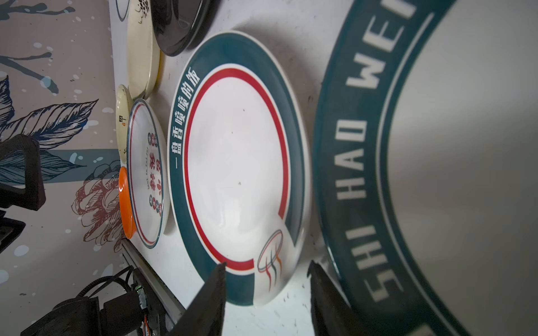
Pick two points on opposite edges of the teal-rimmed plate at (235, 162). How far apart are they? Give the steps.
Real span ≈ 16.0 cm
Opposite edges: (226, 32), (252, 305)
Span in pixels = √((252 - 226)² + (305 - 32)²) = 274 px
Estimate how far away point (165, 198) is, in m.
0.229
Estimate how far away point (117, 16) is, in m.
0.469
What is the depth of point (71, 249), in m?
0.526
